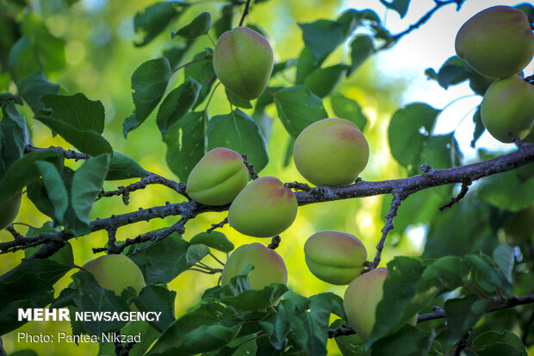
Tell me the width of the small twig at (387, 227) in the real world.
0.2 inches

how wide the green apricot at (331, 153) is?
A. 0.7 inches
B. 1.6 inches
B

Which lies at a shorter distance from the camera: the green leaf at (397, 296) or the green apricot at (331, 153)?
A. the green leaf
B. the green apricot
A

length the small twig at (387, 227) please
A. 3.1 inches
B. 2.0 inches
B

